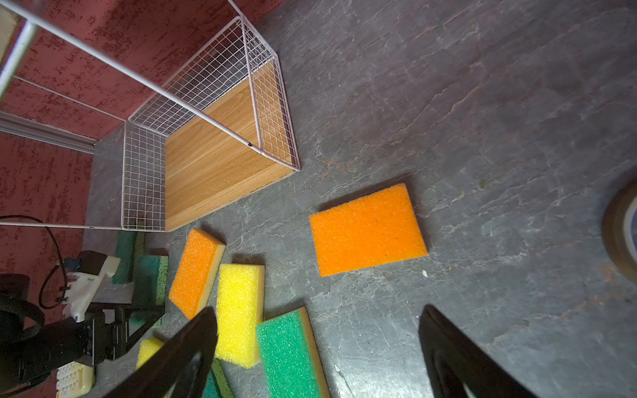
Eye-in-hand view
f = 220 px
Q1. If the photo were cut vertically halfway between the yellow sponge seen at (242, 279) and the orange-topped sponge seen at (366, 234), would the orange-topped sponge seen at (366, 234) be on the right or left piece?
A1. right

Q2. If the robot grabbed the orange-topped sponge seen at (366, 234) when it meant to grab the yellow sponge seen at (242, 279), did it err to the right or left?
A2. right

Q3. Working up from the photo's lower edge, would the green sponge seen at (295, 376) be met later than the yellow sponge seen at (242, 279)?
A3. no

